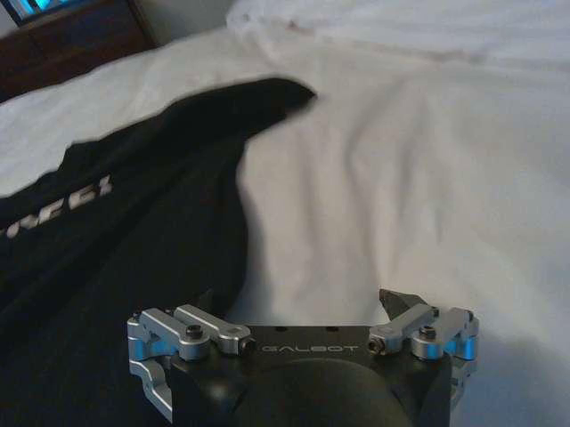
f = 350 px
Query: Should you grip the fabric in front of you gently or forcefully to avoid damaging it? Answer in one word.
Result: Gently
Query: Quick check: how far is the shirt located at x=115, y=241 from the spot at x=42, y=398? (Unit: cm)
Result: about 14.3 centimetres
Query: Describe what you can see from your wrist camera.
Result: A black garment with pale lettering lies on the left side of a bed with white bedding. My gripper, marked GALBOT, is at the bottom of the view. Part of a dark brown piece of wooden furniture shows in the top left corner.
Query: How far away from the viewer does the spot at x=294, y=189 sit? (Unit: cm)
Result: about 30.9 centimetres
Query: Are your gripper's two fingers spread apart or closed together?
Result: The two fingers are spread apart.
